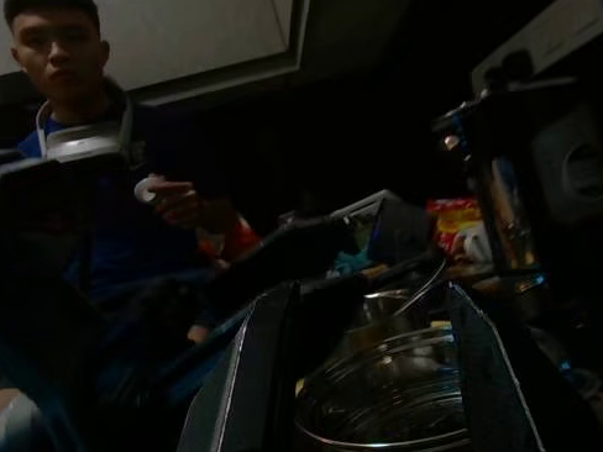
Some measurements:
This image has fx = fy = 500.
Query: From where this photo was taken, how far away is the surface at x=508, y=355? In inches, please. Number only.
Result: 3.0
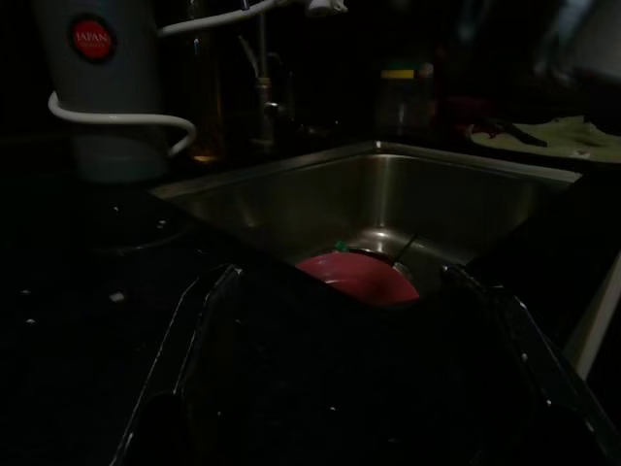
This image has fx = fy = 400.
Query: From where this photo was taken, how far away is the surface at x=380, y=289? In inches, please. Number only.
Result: 20.1
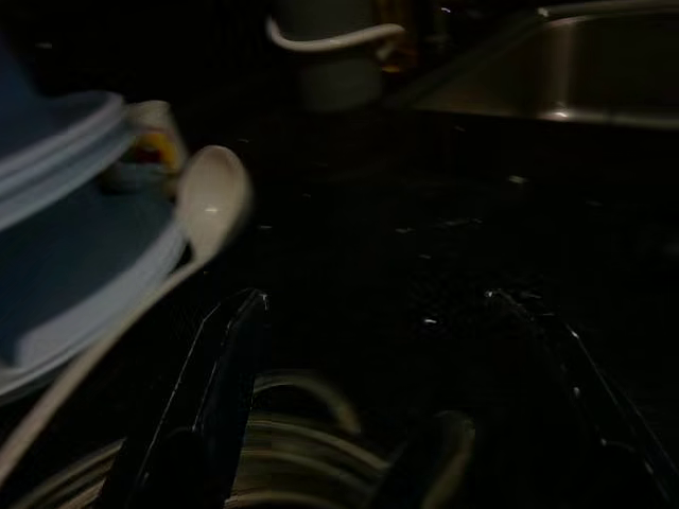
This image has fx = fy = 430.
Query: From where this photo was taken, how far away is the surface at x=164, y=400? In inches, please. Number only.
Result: 2.8
